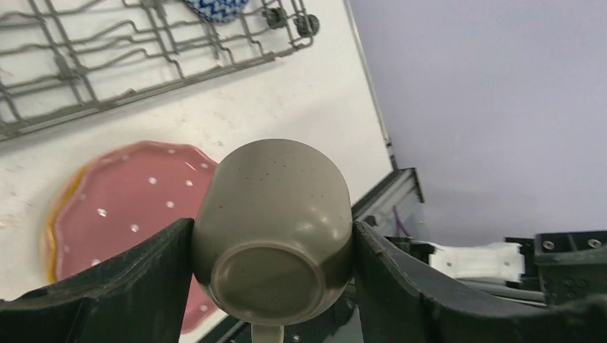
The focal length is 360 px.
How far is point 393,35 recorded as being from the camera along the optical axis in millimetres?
758

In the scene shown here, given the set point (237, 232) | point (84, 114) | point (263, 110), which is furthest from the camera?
point (263, 110)

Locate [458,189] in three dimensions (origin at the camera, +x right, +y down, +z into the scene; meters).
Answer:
(0.344, 0.041, 0.822)

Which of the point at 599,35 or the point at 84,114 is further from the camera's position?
the point at 599,35

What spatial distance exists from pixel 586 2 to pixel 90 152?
71.7cm

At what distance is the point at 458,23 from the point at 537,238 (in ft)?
1.643

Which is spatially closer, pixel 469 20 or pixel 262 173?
pixel 262 173

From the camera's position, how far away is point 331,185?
132mm

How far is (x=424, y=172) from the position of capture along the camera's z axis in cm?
85.2

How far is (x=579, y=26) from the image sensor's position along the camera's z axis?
58.7cm

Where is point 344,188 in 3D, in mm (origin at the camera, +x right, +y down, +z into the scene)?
(16, 7, 142)

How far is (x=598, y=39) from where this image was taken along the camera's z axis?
0.581 meters

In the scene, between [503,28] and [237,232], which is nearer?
[237,232]

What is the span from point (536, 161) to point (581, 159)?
0.067 meters

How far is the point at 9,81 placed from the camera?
31.8cm

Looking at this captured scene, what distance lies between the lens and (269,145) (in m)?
0.141

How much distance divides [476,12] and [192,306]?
66.1 centimetres

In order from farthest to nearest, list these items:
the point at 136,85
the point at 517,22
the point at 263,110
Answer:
the point at 517,22, the point at 263,110, the point at 136,85

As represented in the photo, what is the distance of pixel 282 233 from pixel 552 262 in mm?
284

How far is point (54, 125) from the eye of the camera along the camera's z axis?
34.2 centimetres

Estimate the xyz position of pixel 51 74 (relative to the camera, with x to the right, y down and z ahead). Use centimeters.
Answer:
(-24.7, -9.5, 34.3)

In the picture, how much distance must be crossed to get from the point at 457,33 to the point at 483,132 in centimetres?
19.9

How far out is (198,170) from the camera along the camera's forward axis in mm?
392
